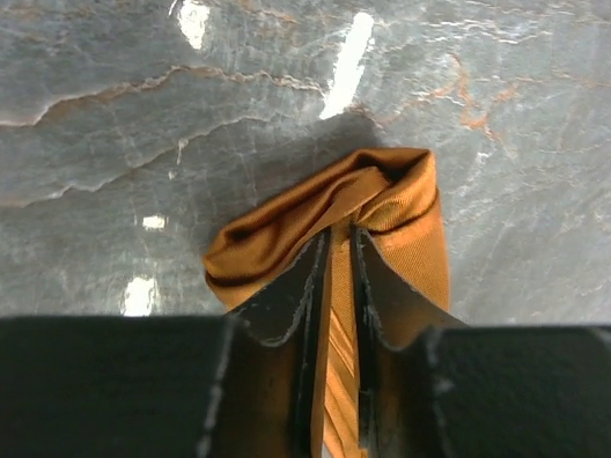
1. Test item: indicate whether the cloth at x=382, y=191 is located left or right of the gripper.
My answer: right.
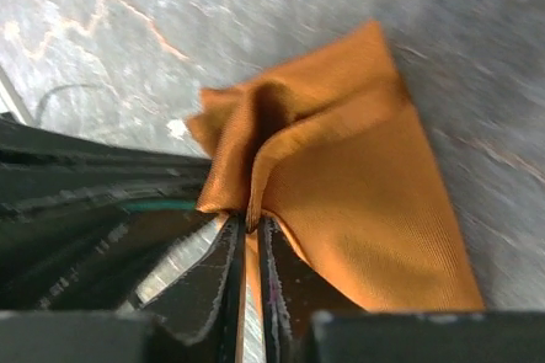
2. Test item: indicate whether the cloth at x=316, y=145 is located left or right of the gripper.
My answer: right.
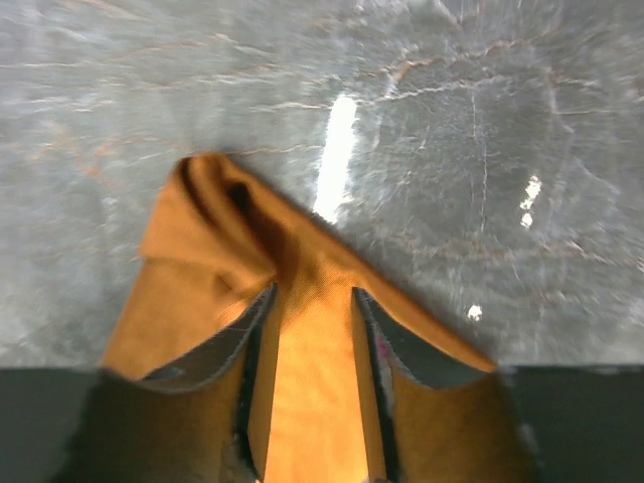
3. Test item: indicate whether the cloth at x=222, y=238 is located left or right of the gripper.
My answer: left.
